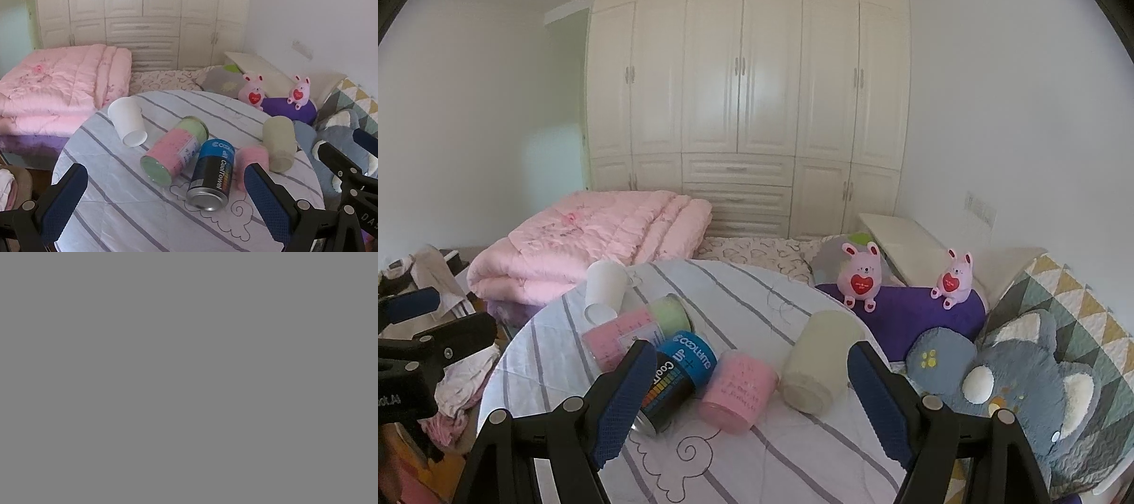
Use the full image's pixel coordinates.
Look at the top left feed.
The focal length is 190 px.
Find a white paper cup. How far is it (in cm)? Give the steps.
Pixel: (128, 121)
Endpoints: (119, 98), (137, 146)
Apparent span = √((137 − 119)² + (146 − 98)²) = 51 px
Actual span ≈ 10.5 cm
Distance from the camera = focal length × actual span ÷ apparent span = 190 × 10.5 ÷ 51 = 39.1 cm
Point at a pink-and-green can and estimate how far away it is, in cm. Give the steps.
Pixel: (175, 151)
Endpoints: (162, 136), (189, 162)
Apparent span = √((189 − 162)² + (162 − 136)²) = 37 px
Actual span ≈ 6.2 cm
Distance from the camera = focal length × actual span ÷ apparent span = 190 × 6.2 ÷ 37 = 31.8 cm
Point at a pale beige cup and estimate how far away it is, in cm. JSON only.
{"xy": [281, 143], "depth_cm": 31.1}
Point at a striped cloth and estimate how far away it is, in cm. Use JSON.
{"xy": [138, 231], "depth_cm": 23.3}
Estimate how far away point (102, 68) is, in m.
1.15
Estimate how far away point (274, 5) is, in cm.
133.2
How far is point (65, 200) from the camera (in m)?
0.08
